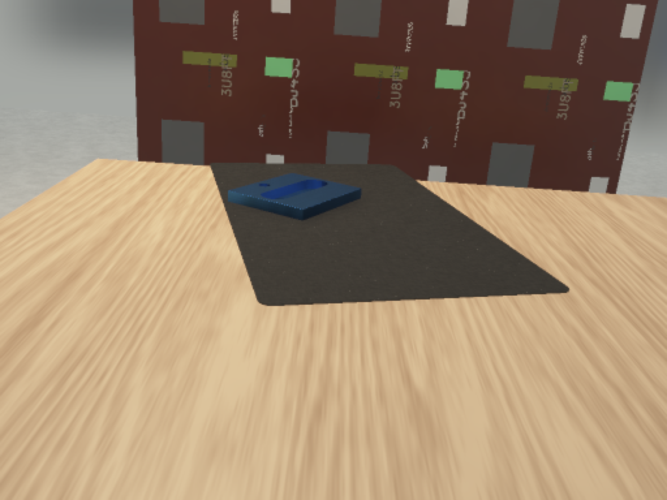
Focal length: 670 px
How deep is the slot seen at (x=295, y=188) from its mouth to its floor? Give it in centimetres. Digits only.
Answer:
1.7
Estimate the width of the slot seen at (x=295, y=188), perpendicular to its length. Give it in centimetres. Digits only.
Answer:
4.6
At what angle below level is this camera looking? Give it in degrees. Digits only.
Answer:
20
